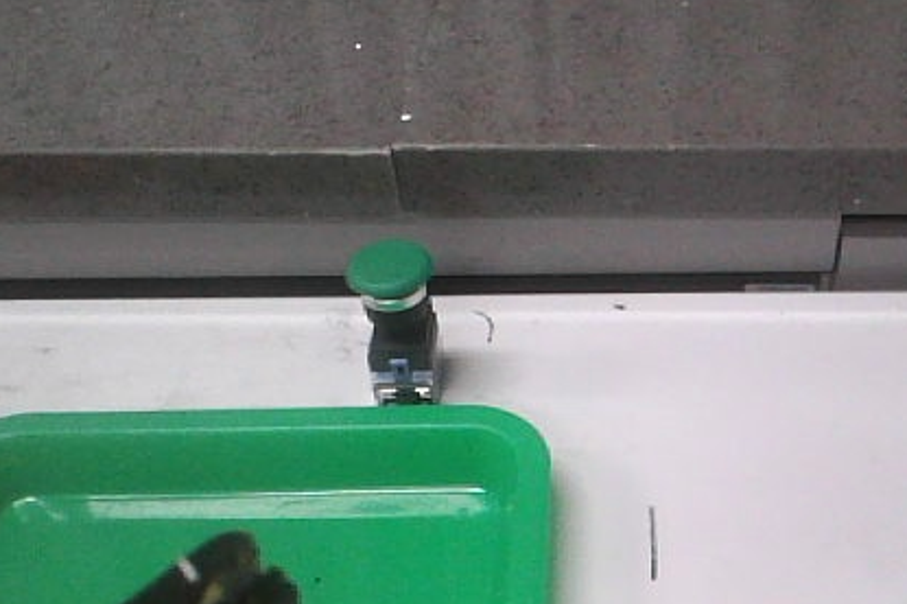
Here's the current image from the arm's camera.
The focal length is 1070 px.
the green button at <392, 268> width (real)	4 centimeters
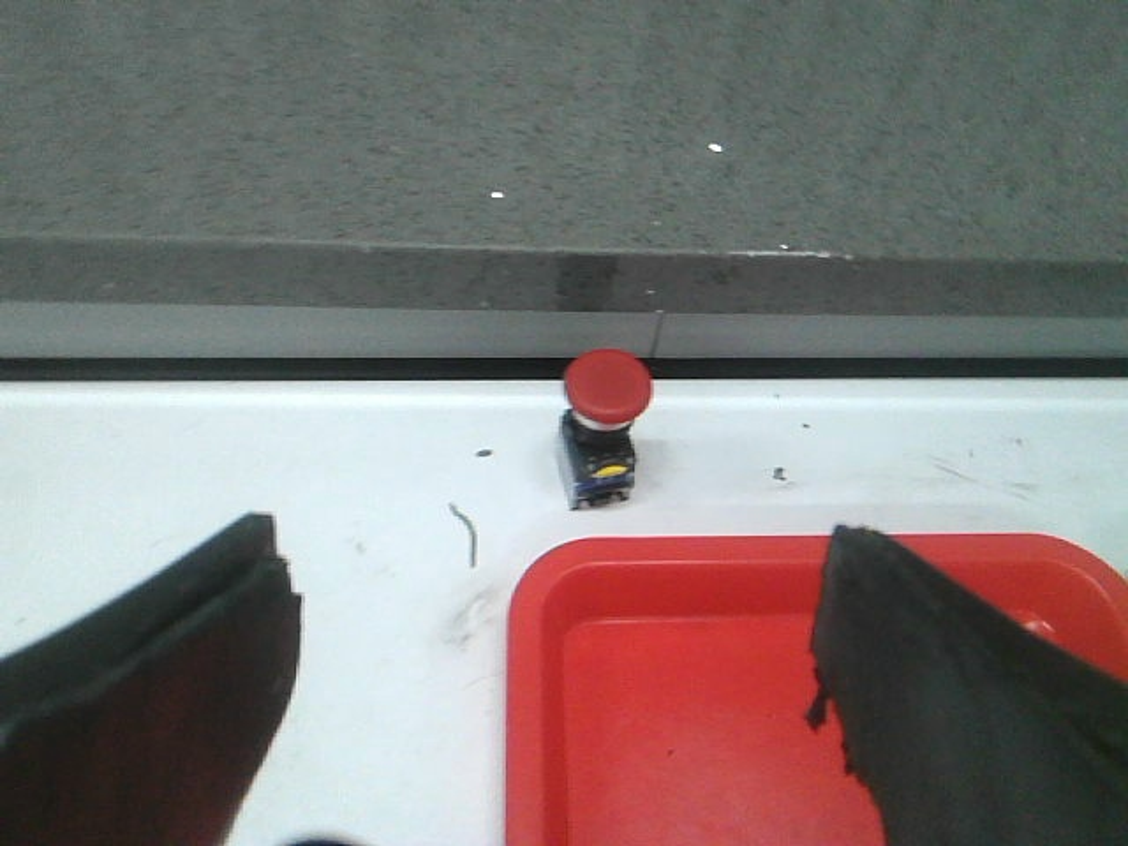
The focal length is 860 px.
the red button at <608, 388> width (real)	4 centimeters
